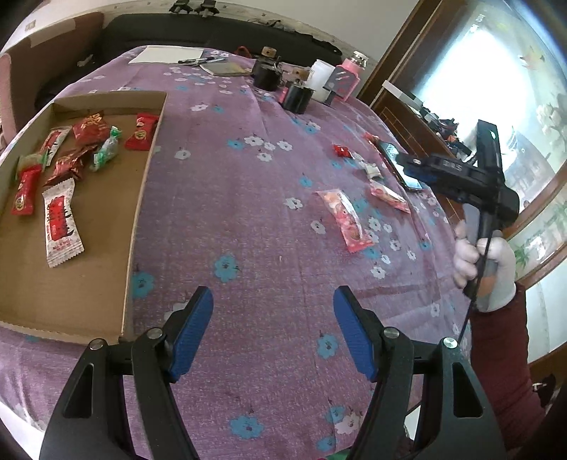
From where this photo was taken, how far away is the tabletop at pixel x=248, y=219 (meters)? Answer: about 0.210 m
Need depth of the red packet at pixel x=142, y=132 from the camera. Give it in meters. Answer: about 0.198 m
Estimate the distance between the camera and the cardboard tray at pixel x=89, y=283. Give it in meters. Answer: about 0.118 m
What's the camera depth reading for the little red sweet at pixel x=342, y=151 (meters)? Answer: about 0.351 m
